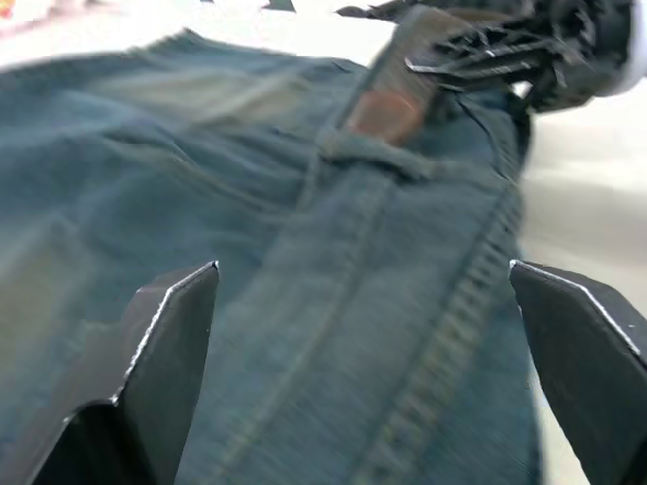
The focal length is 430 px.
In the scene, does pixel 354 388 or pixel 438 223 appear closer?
pixel 354 388

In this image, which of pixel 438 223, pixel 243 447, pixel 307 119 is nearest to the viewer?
pixel 243 447

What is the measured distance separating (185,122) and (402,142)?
15.2 cm

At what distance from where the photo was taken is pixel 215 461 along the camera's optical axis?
121mm

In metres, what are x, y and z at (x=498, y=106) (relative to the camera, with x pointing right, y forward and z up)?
(0.101, 0.249, 0.079)

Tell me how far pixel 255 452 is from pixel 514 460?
76 millimetres

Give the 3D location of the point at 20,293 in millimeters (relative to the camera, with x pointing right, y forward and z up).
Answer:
(-121, 171, -20)

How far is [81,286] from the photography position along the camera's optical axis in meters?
0.17

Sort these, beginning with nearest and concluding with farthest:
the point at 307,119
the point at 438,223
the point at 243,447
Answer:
1. the point at 243,447
2. the point at 438,223
3. the point at 307,119

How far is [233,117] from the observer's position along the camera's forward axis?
302 mm

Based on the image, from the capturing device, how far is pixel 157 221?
0.668 ft

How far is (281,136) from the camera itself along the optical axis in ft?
0.92

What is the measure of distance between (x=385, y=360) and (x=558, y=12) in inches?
7.51

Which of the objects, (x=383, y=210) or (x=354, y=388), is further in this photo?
(x=383, y=210)

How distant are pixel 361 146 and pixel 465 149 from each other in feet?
0.19

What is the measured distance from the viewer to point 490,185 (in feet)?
0.63

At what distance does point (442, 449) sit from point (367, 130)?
0.15 m

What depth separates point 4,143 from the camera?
25.5cm

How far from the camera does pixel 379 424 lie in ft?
0.41

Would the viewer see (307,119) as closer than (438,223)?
No

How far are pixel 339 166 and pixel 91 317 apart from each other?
0.12 meters

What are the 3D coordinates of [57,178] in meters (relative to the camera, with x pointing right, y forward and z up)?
(-0.137, 0.221, 0.033)

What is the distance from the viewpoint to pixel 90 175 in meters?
0.22
